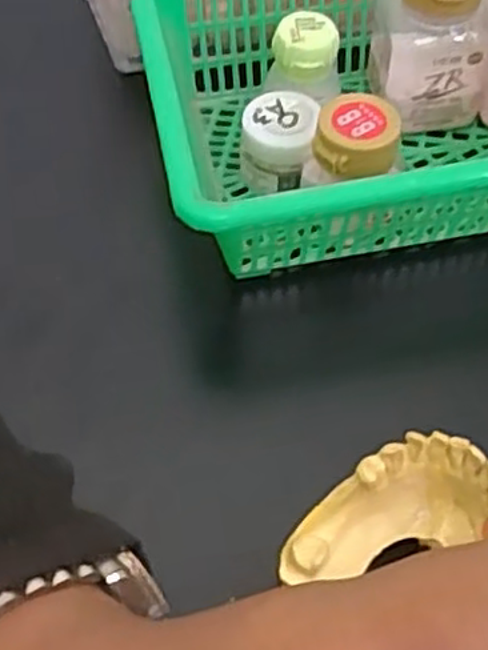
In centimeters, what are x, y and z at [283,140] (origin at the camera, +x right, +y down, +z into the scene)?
(1.5, -6.8, 31.1)

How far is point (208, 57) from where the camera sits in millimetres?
354

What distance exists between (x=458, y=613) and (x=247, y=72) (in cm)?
29.3

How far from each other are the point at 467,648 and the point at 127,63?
324 millimetres

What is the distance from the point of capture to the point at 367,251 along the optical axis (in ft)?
1.034

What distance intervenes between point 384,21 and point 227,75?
6.9 centimetres

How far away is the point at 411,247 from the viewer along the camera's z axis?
31.8 cm

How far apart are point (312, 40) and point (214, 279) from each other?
3.85 inches

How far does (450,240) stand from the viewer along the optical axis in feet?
1.047

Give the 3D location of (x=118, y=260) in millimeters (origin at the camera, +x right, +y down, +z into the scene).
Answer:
(-50, -26, 335)

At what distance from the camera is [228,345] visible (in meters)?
0.309

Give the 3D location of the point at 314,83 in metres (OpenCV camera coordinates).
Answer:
(0.028, -0.096, 0.334)

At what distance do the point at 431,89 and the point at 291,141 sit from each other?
62mm

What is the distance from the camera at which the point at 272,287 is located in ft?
1.050

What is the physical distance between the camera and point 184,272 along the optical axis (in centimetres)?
32.7

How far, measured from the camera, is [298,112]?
318 millimetres

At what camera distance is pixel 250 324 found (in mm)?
331
